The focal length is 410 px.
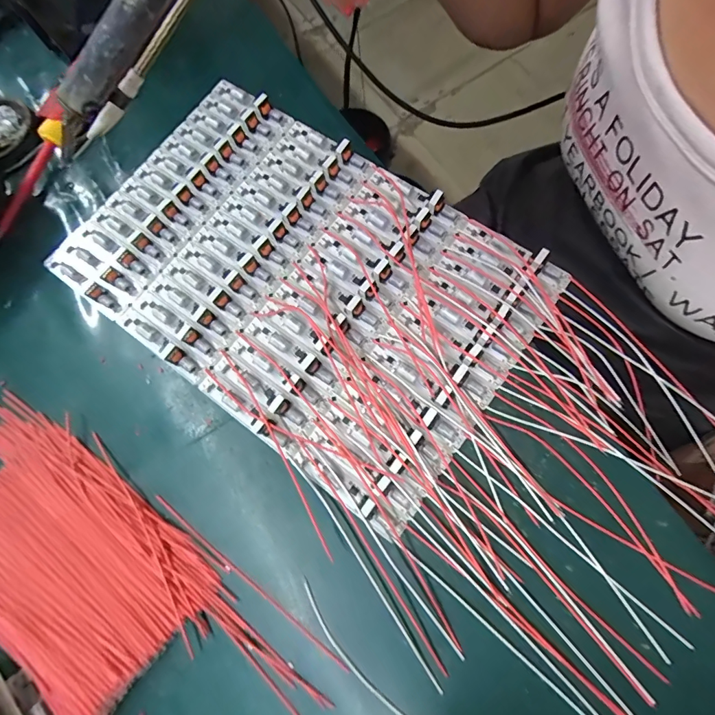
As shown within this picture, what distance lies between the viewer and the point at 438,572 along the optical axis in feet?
0.733

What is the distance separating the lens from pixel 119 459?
0.256 metres

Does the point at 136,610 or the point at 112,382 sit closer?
the point at 136,610

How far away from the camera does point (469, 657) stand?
21.0 cm

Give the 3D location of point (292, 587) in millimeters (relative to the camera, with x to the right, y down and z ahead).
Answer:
(-35, 126, 228)

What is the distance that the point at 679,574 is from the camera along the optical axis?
0.210 meters

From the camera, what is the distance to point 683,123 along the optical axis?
197 mm

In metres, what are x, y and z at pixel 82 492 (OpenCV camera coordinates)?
(-0.161, 0.079, 0.243)

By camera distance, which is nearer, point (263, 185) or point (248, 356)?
point (248, 356)

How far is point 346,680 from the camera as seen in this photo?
21.4 cm

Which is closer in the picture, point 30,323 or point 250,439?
point 250,439

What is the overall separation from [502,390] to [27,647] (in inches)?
11.37

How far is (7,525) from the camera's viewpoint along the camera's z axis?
0.773 feet

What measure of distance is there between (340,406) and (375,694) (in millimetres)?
147

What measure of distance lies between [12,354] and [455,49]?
1.308 meters

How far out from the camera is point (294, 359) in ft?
0.847

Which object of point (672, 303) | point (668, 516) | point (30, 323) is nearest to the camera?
point (668, 516)

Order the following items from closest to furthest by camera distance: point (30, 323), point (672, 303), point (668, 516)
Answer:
point (668, 516)
point (672, 303)
point (30, 323)

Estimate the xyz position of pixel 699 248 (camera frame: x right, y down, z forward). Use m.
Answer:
(0.177, -0.057, 0.213)

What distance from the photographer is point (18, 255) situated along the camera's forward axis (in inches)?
11.81

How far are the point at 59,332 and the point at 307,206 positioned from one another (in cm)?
19.2

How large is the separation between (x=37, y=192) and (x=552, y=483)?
417mm

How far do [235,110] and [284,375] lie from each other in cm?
20.7
